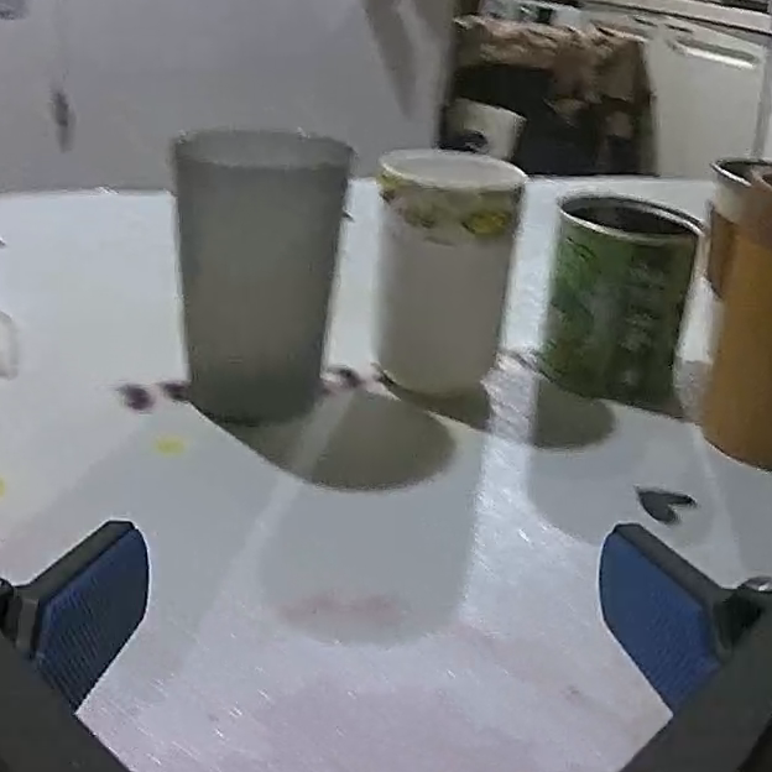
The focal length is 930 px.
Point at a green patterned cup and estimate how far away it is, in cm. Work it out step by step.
Pixel: (622, 311)
Edges: (548, 287), (685, 310)
Size in pixels = √((685 - 548)² + (310 - 287)²) = 139 px
Physical size ≈ 6.6 cm
Depth = focal length × physical size / size in pixels = 930 × 6.6 / 139 = 44.2 cm
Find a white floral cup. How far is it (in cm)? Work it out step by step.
Pixel: (448, 269)
Edges: (424, 395), (454, 151)
Size in pixels = √((454 - 424)² + (395 - 151)²) = 246 px
Physical size ≈ 11.1 cm
Depth = focal length × physical size / size in pixels = 930 × 11.1 / 246 = 42.0 cm
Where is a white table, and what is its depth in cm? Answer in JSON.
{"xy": [402, 609], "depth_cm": 28.2}
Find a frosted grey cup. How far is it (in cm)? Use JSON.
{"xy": [257, 272], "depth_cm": 36.1}
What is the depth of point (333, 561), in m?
0.30
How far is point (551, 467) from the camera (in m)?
0.37
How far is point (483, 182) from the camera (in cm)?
39.8
